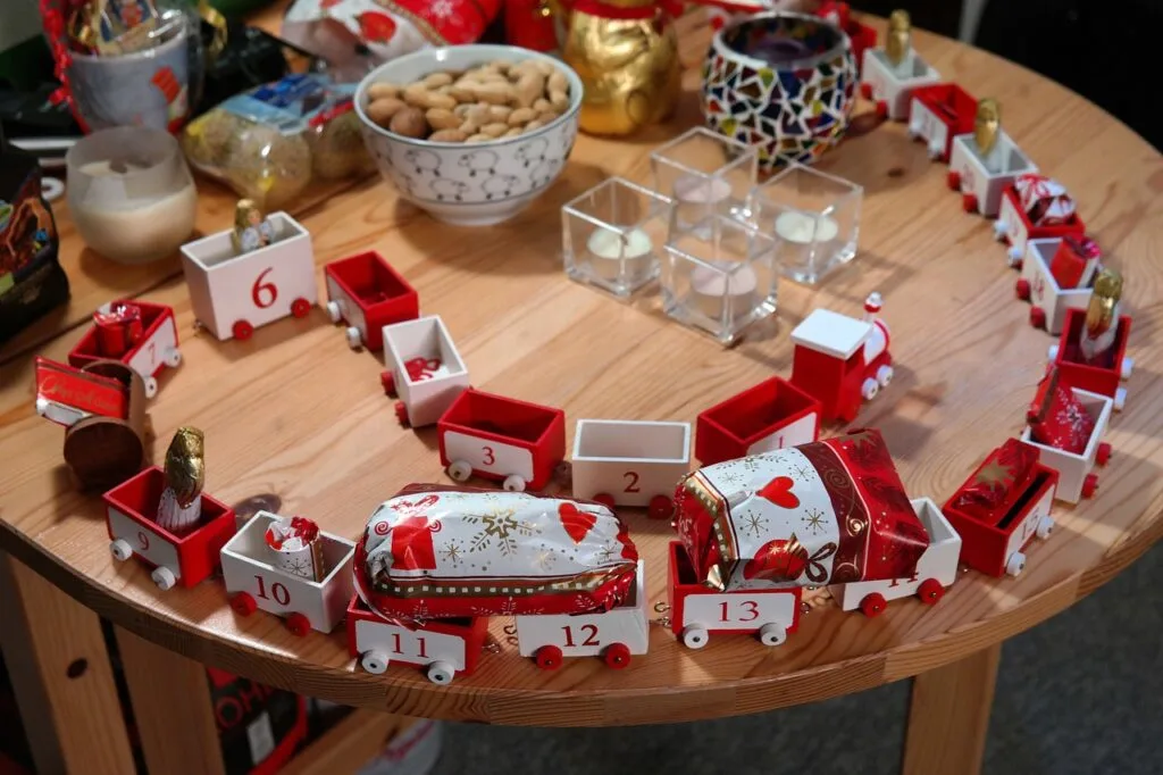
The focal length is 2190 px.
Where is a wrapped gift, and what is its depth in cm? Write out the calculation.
Pixel: (490, 553)
Endpoints: (357, 553), (636, 556)
Size in pixels = sqrt((636 - 357)**2 + (556 - 553)**2) = 279 px
Real size ~ 13.5 cm
Depth = focal length * real size / size in pixels = 2190 * 13.5 / 279 = 106.0 cm
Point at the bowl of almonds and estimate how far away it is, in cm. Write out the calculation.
Pixel: (471, 128)
Endpoints: (365, 128), (576, 126)
Size in pixels = sqrt((576 - 365)**2 + (128 - 126)**2) = 211 px
Real size ~ 13.2 cm
Depth = focal length * real size / size in pixels = 2190 * 13.2 / 211 = 137.0 cm
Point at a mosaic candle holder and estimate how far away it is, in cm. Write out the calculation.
Pixel: (780, 85)
Endpoints: (705, 63), (852, 108)
Size in pixels = sqrt((852 - 705)**2 + (108 - 63)**2) = 154 px
Real size ~ 9.9 cm
Depth = focal length * real size / size in pixels = 2190 * 9.9 / 154 = 140.8 cm
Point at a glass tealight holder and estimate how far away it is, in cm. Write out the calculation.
Pixel: (720, 276)
Endpoints: (718, 339), (721, 215)
Size in pixels = sqrt((721 - 718)**2 + (339 - 215)**2) = 124 px
Real size ~ 7.3 cm
Depth = focal length * real size / size in pixels = 2190 * 7.3 / 124 = 128.9 cm
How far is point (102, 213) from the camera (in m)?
1.32
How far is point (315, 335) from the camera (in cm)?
130.3
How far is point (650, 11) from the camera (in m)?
1.44
